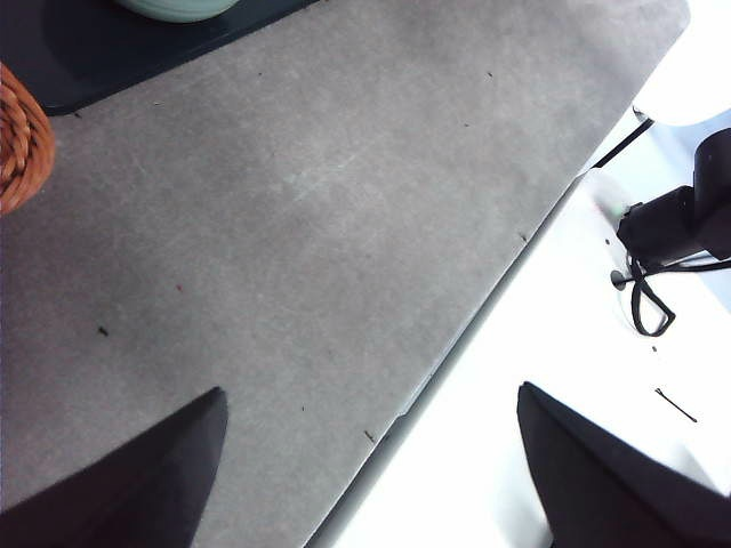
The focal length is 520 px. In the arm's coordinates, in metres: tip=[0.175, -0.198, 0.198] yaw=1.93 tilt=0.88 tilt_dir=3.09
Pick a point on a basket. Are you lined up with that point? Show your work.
Basket: at (26, 136)
Spot straight below the gripper: (226, 460)
Gap right in the image ≈ -0.109 m
Gap up in the image ≈ 0.117 m
Image right, in the arm's axes = (cos(yaw), sin(yaw)) = (cos(1.93), sin(1.93)) = (-0.352, 0.936)
Image up, in the arm's axes = (-sin(yaw), cos(yaw)) = (-0.936, -0.352)
Move = gap right × image right + gap up × image up = -0.109 × (-0.352, 0.936) + 0.117 × (-0.936, -0.352) = (-0.071, -0.143) m
New position = tip + move = (0.175, -0.198) + (-0.071, -0.143) = (0.104, -0.341) m
Length of the move = √((-0.071)² + (-0.143)²) = 0.160 m
Lined up (within 0.02 m)? 0.160 ≥ 0.02, so no
